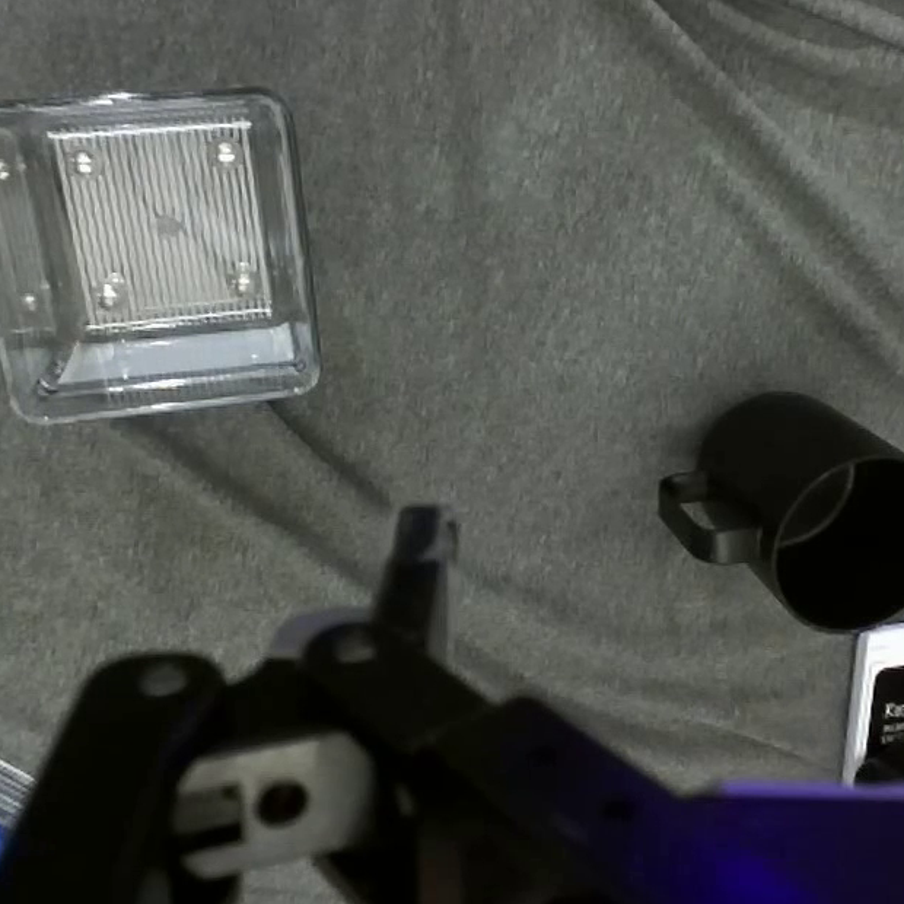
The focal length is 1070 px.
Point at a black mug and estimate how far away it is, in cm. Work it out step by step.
Position in the image: (788, 468)
Opposite edges: (765, 585), (862, 426)
Apparent size = sqrt((862 - 765)^2 + (585 - 426)^2) = 186 px
True size: about 8.4 cm
Depth = focal length * true size / apparent size = 1070 * 8.4 / 186 = 48.3 cm
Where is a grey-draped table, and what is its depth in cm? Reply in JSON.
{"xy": [525, 197], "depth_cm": 47.2}
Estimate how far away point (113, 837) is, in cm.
8.5
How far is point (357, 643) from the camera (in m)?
0.114
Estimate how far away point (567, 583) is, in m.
0.545
